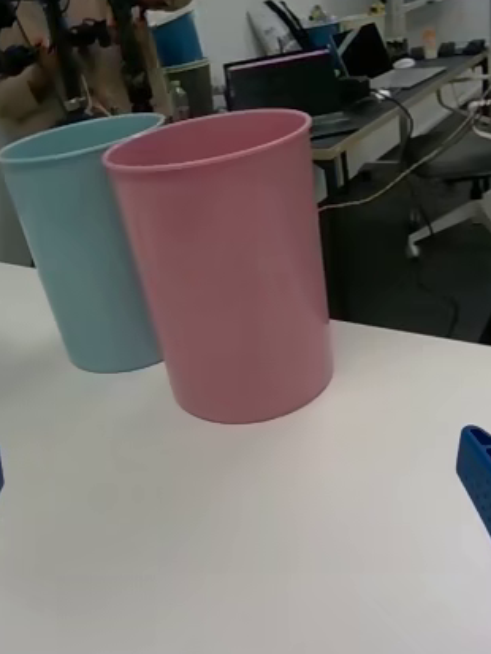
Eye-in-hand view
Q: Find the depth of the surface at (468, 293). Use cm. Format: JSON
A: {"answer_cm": 219}
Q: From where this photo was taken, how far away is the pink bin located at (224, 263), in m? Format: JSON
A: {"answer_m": 0.44}
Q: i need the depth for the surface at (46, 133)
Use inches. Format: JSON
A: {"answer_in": 24}
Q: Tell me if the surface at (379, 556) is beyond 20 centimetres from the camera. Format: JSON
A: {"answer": true}
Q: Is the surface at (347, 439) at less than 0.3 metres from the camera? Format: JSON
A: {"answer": false}
